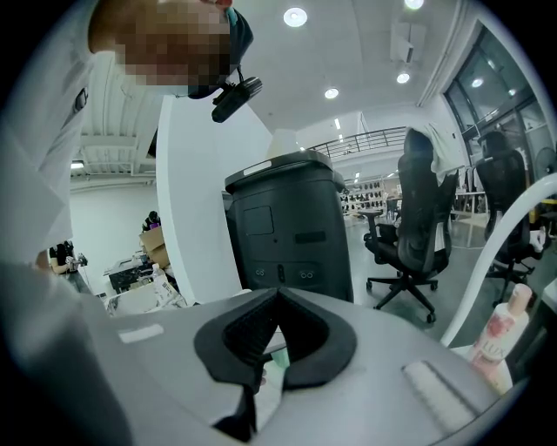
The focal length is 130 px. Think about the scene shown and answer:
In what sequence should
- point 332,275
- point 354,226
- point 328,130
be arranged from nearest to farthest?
point 332,275, point 354,226, point 328,130

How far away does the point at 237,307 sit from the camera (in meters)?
0.074

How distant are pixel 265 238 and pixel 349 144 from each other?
6.051 meters

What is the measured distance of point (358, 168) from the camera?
4752 millimetres

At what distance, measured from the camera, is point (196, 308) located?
2.61 inches

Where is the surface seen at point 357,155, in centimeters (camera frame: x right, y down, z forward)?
(311.4, -262.7, 445.2)

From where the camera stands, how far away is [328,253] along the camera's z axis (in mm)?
484

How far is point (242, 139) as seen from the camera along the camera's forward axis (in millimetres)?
2057

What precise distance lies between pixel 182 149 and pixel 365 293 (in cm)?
155.0

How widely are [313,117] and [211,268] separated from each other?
6.303 meters

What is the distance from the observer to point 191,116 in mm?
430

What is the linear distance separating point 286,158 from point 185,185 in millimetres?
389

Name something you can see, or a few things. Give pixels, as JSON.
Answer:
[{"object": "pink-labelled bottle", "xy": [498, 341]}]

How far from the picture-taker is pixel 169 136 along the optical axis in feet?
1.180

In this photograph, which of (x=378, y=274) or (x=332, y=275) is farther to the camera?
(x=378, y=274)

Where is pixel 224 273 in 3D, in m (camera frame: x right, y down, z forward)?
(-0.244, 0.233, 0.538)

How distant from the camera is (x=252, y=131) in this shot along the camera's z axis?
232.9 cm

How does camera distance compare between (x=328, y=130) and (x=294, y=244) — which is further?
(x=328, y=130)
